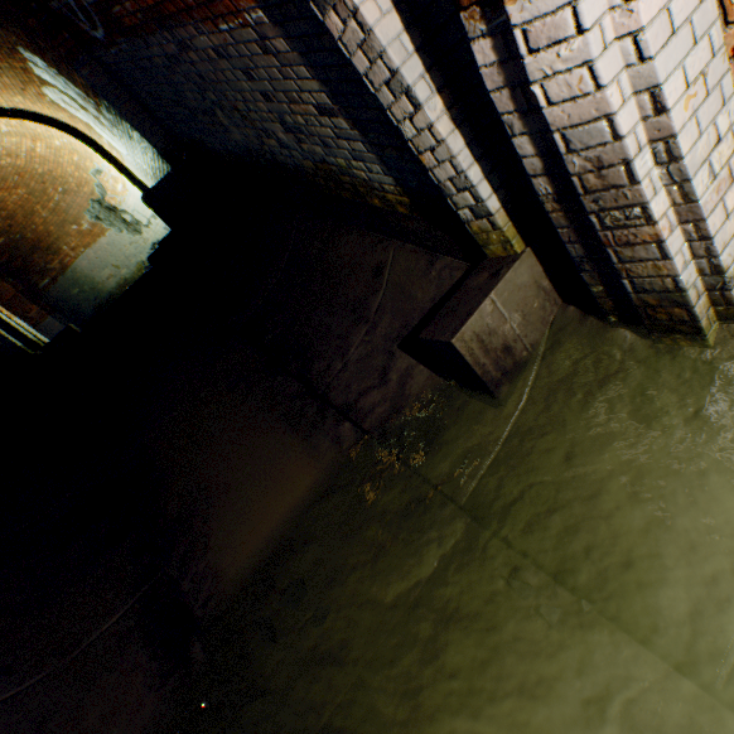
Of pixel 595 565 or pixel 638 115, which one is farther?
pixel 595 565

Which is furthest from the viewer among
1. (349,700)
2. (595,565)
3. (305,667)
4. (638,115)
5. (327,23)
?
(305,667)

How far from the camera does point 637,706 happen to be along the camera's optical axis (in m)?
1.38

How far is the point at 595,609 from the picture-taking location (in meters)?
1.65

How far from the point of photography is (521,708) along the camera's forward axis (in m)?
1.60

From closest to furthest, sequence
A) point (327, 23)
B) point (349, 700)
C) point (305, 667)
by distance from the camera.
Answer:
point (327, 23) → point (349, 700) → point (305, 667)

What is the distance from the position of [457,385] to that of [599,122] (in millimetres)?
1692

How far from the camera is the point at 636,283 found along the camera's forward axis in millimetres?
1657

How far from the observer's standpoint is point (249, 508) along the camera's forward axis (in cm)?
303

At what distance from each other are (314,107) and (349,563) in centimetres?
308

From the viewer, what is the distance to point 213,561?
9.54 ft

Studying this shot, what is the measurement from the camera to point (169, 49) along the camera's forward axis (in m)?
3.64

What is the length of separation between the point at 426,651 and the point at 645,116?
241 centimetres

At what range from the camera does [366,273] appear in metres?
3.45

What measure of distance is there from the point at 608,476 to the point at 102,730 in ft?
10.3

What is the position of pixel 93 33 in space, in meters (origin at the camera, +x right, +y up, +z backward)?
(-3.00, 3.68, -4.54)

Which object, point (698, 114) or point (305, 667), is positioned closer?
point (698, 114)

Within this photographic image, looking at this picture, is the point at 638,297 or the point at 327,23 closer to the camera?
the point at 638,297

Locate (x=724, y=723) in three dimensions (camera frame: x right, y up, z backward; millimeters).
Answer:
(1114, -1108, -1225)

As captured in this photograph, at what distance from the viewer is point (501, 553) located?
2099mm

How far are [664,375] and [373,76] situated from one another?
6.44 ft

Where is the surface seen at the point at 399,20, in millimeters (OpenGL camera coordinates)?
(146, 1532, -1778)

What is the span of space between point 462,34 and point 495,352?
57.9 inches
